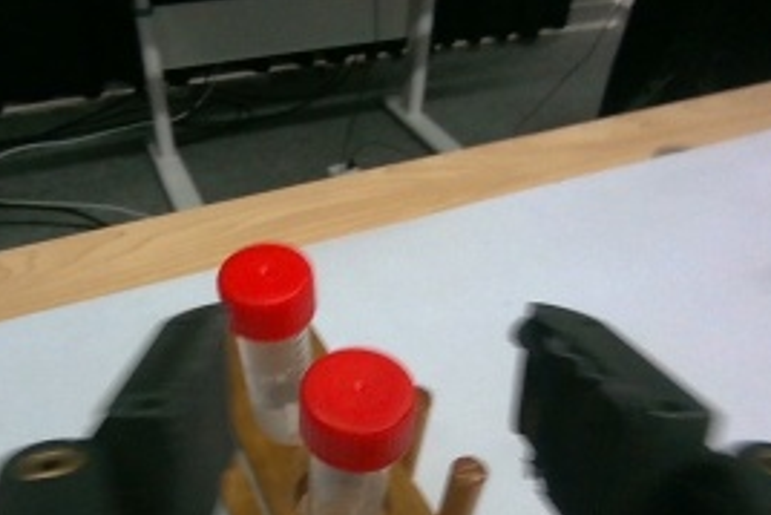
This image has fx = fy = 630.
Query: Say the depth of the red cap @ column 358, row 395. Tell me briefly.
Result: Estimated at 11.0 cm.
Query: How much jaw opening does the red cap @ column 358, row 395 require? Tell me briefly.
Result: About 1.9 cm.
